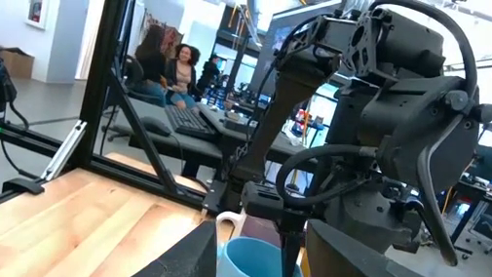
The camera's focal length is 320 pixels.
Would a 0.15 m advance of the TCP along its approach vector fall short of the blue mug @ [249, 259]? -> yes
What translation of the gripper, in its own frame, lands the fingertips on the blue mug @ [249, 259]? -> right 0.007 m, down 0.166 m, forward 0.219 m
